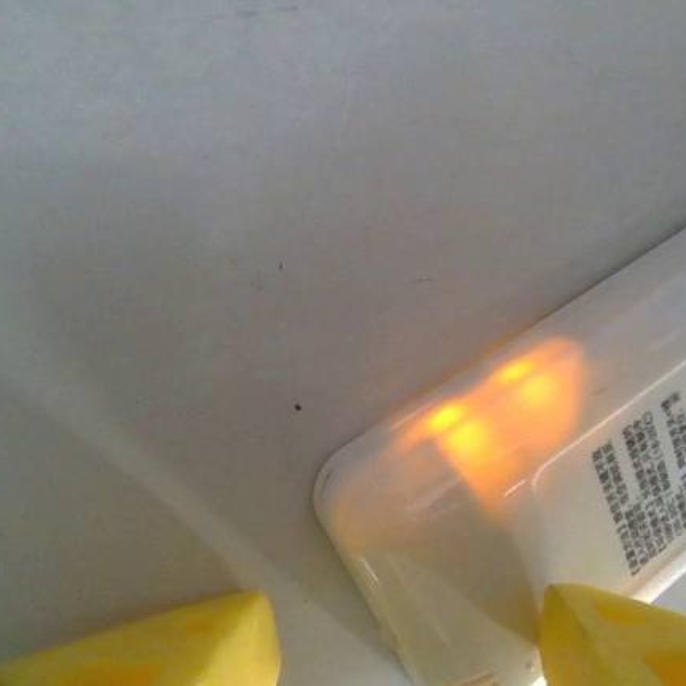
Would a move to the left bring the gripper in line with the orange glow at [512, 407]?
no
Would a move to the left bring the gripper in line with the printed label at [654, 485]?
no
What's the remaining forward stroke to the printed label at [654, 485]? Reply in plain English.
Around 13 mm to go.
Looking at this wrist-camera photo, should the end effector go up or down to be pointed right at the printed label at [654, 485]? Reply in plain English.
I'd say up.
